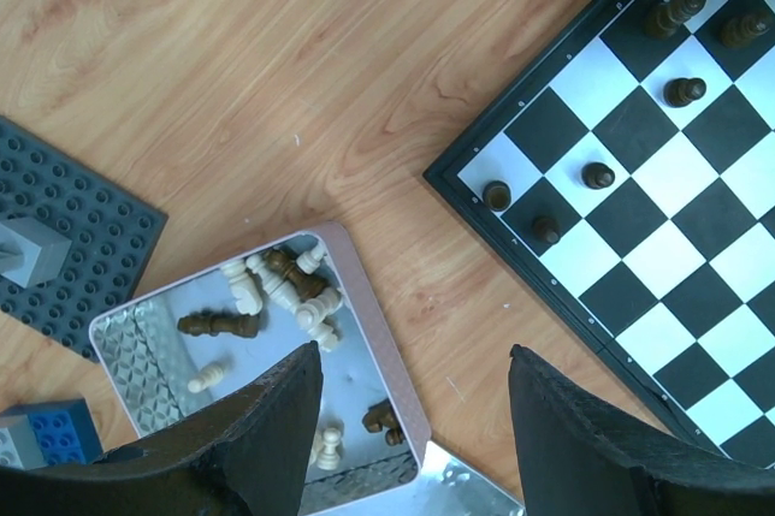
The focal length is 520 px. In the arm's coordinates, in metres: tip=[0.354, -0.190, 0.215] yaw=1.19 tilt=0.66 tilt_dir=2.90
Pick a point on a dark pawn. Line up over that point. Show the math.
Dark pawn: pixel (685, 89)
Going straight down, the gripper lands at: (449, 248)
Gap right in the picture ≈ 0.122 m
Gap up in the picture ≈ 0.094 m
Picture right, in the arm's axes = (cos(yaw), sin(yaw)) = (cos(1.19), sin(1.19)) = (0.372, 0.928)
Picture up, in the arm's axes = (-sin(yaw), cos(yaw)) = (-0.928, 0.372)
Move = gap right × picture right + gap up × picture up = 0.122 × (0.372, 0.928) + 0.094 × (-0.928, 0.372) = (-0.042, 0.148) m
Target = tip + move = (0.354, -0.190) + (-0.042, 0.148) = (0.312, -0.042) m
Length of the move = √((-0.042)² + 0.148²) = 0.154 m
Lined up before the move (within 0.02 m)? 0.154 ≥ 0.02, so no
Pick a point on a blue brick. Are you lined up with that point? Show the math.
Blue brick: pixel (60, 420)
Going straight down, the gripper lands at: (449, 248)
Gap right in the picture ≈ -0.283 m
Gap up in the picture ≈ -0.132 m
Picture right, in the arm's axes = (cos(yaw), sin(yaw)) = (cos(1.19), sin(1.19)) = (0.372, 0.928)
Picture up, in the arm's axes = (-sin(yaw), cos(yaw)) = (-0.928, 0.372)
Move = gap right × picture right + gap up × picture up = -0.283 × (0.372, 0.928) + (-0.132) × (-0.928, 0.372) = (0.017, -0.312) m
Target = tip + move = (0.354, -0.190) + (0.017, -0.312) = (0.371, -0.502) m
Length of the move = √(0.017² + (-0.312)²) = 0.312 m
Lined up (within 0.02 m)? 0.312 ≥ 0.02, so no
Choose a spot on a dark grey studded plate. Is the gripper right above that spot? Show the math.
Dark grey studded plate: pixel (29, 181)
Going straight down, the gripper lands at: (449, 248)
Gap right in the picture ≈ -0.282 m
Gap up in the picture ≈ 0.041 m
Picture right, in the arm's axes = (cos(yaw), sin(yaw)) = (cos(1.19), sin(1.19)) = (0.372, 0.928)
Picture up, in the arm's axes = (-sin(yaw), cos(yaw)) = (-0.928, 0.372)
Move = gap right × picture right + gap up × picture up = -0.282 × (0.372, 0.928) + 0.041 × (-0.928, 0.372) = (-0.143, -0.246) m
Target = tip + move = (0.354, -0.190) + (-0.143, -0.246) = (0.211, -0.436) m
Length of the move = √((-0.143)² + (-0.246)²) = 0.285 m
Lined up (within 0.02 m)? 0.285 ≥ 0.02, so no
